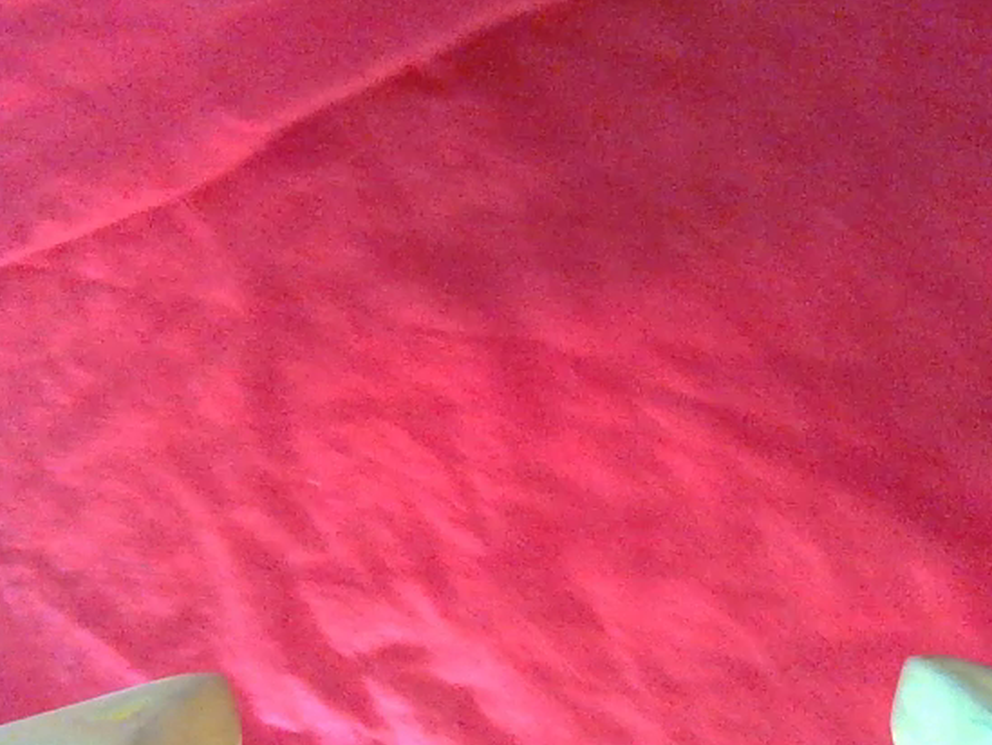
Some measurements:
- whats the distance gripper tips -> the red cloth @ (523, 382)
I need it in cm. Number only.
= 7.1
